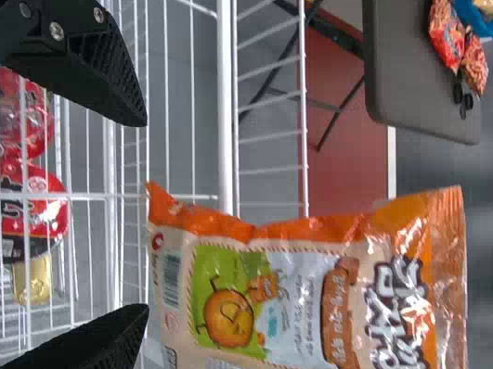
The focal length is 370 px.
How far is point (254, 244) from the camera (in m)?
0.212
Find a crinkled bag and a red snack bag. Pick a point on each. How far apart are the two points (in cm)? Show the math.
Crinkled bag: pixel (315, 326), depth ≈ 19.2 cm
Red snack bag: pixel (475, 68), depth ≈ 115.9 cm
Offset in the image plane ≈ 78.2 cm
Depth offset = 115.9 − 19.2 = 96.7 cm
Straight-line distance = √(offset in the image plane² + depth offset²) = √(78.2² + 96.7²) = 124.4 cm
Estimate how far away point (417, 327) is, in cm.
18.2
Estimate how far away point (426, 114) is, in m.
1.029
